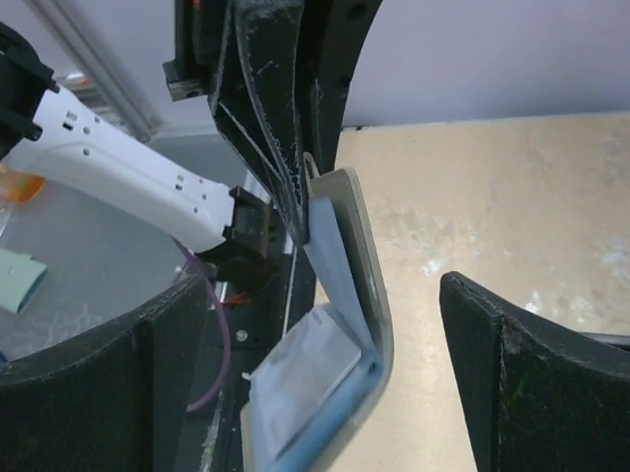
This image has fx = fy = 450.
For my depth test, please say which of the spot at (425, 137) and the spot at (305, 151) is the farther object.
Answer: the spot at (425, 137)
how far is it the spot at (305, 151) to the spot at (13, 289)
Give it in inches. Round it.
Answer: approximately 25 in
How far away from the viewer does the spot at (80, 45) sit (inches)? Round it.
Answer: approximately 24 in
Roughly how far is the spot at (473, 152) from the spot at (211, 107) in the actual scene (inches)? Round it.
Answer: approximately 20 in
camera to the spot at (13, 289) distance pls
Give it in inches. Round it.
Answer: approximately 26 in
nearer the camera? the spot at (211, 107) or the spot at (436, 238)
Answer: the spot at (211, 107)
What distance is the spot at (473, 152) from the camera at (inches)? Round it.
Answer: approximately 25 in
What's the as-the-crow-flies distance from the spot at (80, 45) to the spot at (425, 137) (inches)? Round it.
Answer: approximately 20 in
